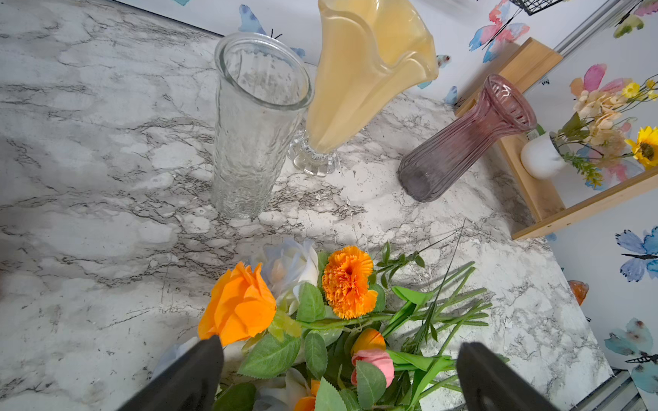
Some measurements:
Query: How far away from the viewer does the spot at (537, 189) sit? Report lengths in centimetres. Round it. Format: JSON
Result: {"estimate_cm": 56}
Query: Is the spot at (603, 53) less than 100 centimeters out from the lens? Format: JSON
Result: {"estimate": true}
Query: What's the range from the camera to the spot at (204, 212)? Report lengths in centimetres. Round it. Format: JSON
Result: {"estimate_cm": 33}
Query: What's the distance to the spot at (227, 83) from the camera position? Report lengths in centimetres. Round it. Format: JSON
Result: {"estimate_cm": 19}
Query: Need depth of the spot at (320, 132) from the camera. Report lengths in centimetres. Round it. Format: JSON
Result: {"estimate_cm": 35}
Query: depth of the spot at (166, 301)
Report lengths in centimetres. Round it. Format: JSON
Result: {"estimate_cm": 28}
Query: the depth at the spot at (82, 81)? Report lengths in centimetres. Round it. Format: JSON
Result: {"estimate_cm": 34}
Query: Distance between the spot at (82, 81) and the spot at (537, 189) please
Report lengths in centimetres. Round it. Format: JSON
Result: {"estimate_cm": 83}
